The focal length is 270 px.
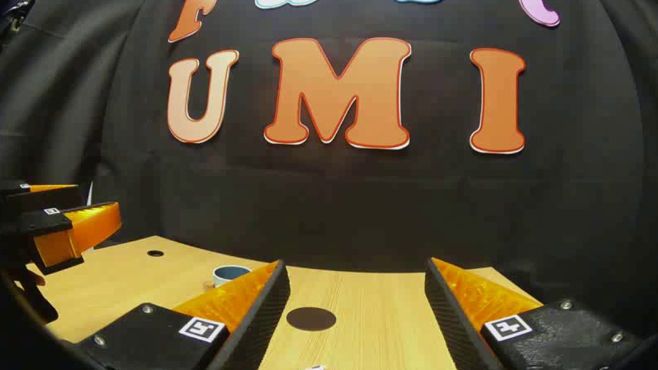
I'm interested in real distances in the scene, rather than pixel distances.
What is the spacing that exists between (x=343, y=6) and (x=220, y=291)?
666 mm

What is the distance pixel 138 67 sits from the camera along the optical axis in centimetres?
64.4

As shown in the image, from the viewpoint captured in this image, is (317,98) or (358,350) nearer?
(358,350)

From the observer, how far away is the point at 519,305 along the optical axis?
0.08 metres

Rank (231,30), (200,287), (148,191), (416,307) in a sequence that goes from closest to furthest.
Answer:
(416,307)
(200,287)
(231,30)
(148,191)

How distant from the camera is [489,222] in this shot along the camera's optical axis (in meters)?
0.51

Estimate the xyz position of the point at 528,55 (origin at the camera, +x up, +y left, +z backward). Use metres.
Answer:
(0.312, -0.443, -0.390)

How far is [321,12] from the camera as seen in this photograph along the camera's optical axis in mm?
510

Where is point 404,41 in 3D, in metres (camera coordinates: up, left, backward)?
(0.348, -0.160, -0.471)

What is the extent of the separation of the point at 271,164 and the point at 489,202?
0.50 meters

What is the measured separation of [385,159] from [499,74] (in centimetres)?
33.2

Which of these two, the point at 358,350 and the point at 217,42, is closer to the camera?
the point at 358,350

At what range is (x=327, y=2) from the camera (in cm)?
50.2

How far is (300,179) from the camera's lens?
59.4 cm

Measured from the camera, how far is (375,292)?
1.591 feet

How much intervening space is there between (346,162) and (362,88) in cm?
18.1

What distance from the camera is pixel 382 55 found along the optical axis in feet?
1.60

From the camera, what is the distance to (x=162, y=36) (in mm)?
635

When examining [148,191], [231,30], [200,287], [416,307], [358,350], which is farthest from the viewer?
[148,191]

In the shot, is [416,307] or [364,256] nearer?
[416,307]

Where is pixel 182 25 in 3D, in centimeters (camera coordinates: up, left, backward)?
(56.8, 51.5, -61.8)

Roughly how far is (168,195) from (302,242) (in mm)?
454

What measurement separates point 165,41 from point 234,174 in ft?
1.97
